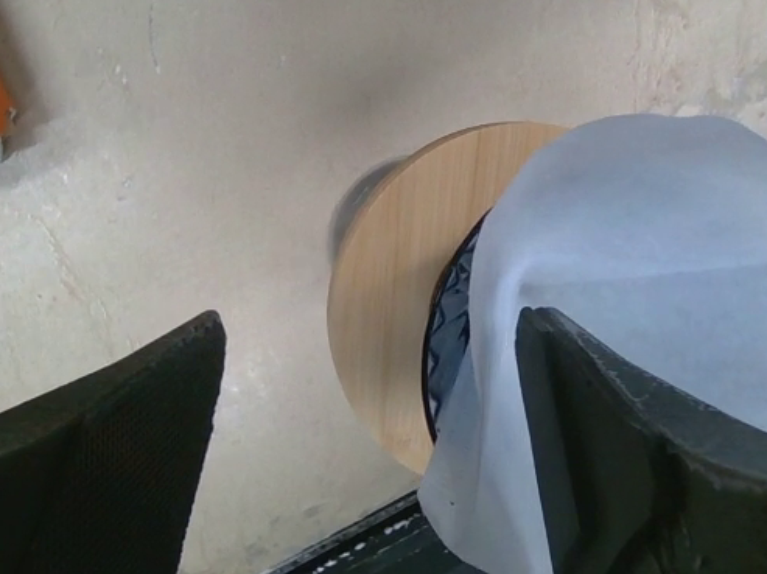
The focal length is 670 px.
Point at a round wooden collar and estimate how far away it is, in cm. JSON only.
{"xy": [433, 198], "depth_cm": 19.8}
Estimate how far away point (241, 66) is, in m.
0.313
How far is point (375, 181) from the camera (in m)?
0.338
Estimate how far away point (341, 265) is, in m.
0.194
